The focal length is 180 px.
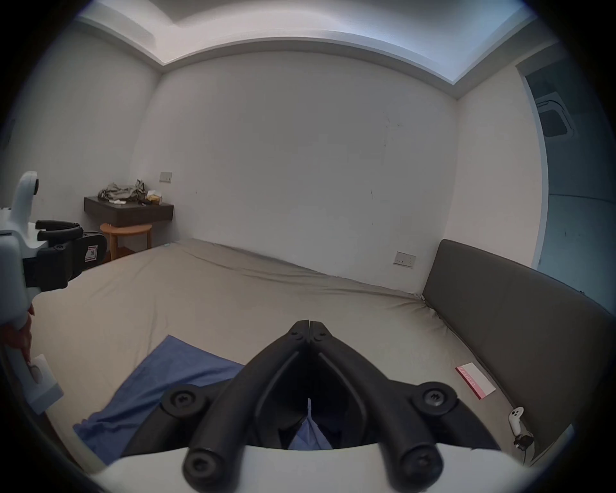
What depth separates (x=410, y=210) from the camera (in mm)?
1192

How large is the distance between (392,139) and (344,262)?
3.257 ft

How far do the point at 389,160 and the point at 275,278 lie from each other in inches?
44.20

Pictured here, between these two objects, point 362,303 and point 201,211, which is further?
point 201,211

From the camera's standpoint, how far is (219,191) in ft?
4.217

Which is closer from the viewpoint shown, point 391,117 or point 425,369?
point 425,369

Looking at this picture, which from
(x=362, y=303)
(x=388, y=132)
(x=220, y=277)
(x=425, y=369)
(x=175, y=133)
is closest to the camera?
(x=425, y=369)

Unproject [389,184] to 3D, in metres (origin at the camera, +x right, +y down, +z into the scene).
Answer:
(0.583, -0.444, 1.174)

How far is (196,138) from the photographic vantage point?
3.958 feet

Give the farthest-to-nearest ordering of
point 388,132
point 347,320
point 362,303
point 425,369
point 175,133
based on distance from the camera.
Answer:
point 175,133 > point 388,132 > point 362,303 > point 347,320 > point 425,369

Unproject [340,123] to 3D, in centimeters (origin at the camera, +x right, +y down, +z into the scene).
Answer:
(23.6, -89.0, 111.5)

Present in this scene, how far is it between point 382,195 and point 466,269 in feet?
2.475

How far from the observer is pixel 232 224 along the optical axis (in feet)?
4.361

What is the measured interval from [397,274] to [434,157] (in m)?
0.975

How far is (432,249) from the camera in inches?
47.99

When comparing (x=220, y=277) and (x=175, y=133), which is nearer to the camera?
(x=220, y=277)

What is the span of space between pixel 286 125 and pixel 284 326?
51.13 inches

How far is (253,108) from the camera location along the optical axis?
1129 mm

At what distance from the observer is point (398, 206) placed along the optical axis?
119.7 centimetres

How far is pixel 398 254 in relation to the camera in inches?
49.77

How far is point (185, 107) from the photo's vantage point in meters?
1.142

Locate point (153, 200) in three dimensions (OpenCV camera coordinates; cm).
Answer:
(-130.5, -39.6, 115.2)

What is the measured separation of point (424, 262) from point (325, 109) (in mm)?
1390
